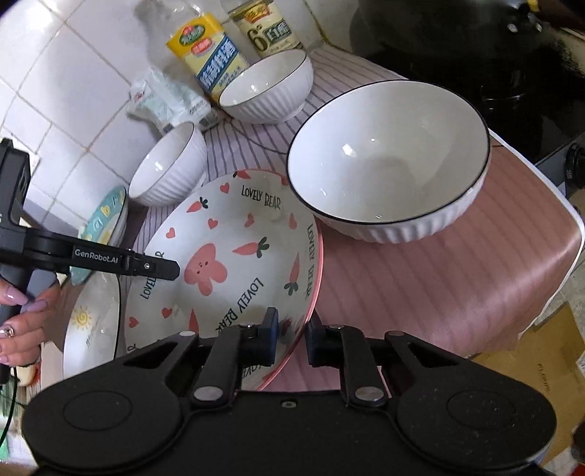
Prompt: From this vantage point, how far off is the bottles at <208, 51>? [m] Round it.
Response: about 0.27 m

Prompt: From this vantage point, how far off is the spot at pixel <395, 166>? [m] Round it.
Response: about 0.17 m

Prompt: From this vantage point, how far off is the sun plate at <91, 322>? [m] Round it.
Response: about 0.30 m

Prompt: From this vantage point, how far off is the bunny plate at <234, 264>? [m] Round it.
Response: about 0.22 m

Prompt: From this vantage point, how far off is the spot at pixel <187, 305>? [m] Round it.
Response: about 0.22 m

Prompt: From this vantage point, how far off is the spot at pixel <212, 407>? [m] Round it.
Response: about 0.05 m

